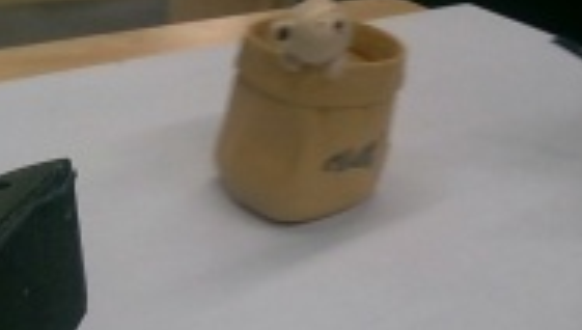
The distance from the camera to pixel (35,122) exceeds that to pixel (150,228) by 0.071 m.
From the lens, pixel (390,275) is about 0.289 m away.
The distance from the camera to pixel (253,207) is 0.310 m.
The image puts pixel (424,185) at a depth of 0.361 m.
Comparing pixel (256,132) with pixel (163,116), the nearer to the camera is pixel (256,132).
